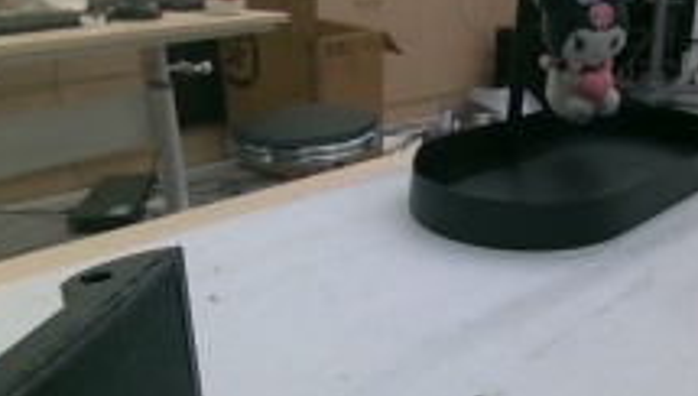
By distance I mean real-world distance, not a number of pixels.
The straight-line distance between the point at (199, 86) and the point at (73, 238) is 28.3 inches.
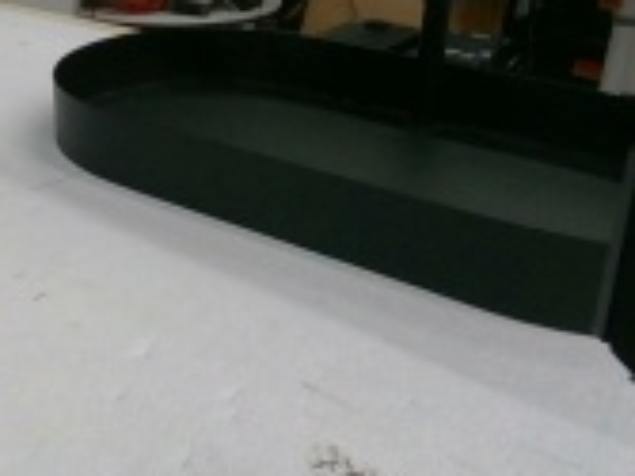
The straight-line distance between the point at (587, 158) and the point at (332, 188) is 6.1 inches.
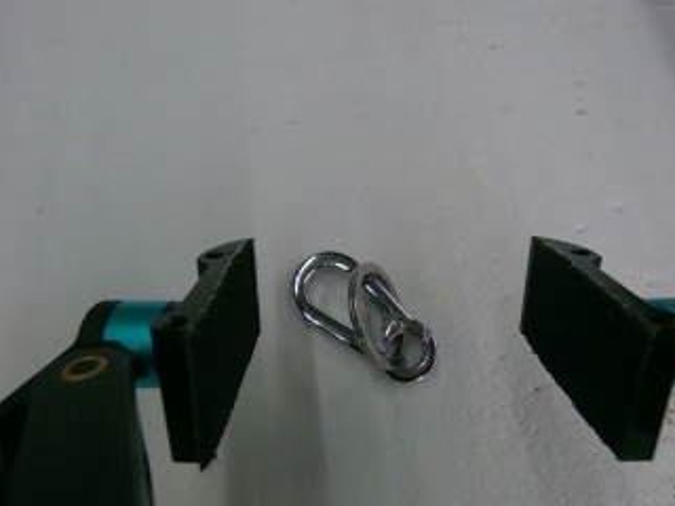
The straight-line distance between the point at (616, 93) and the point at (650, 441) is 6.4 inches.
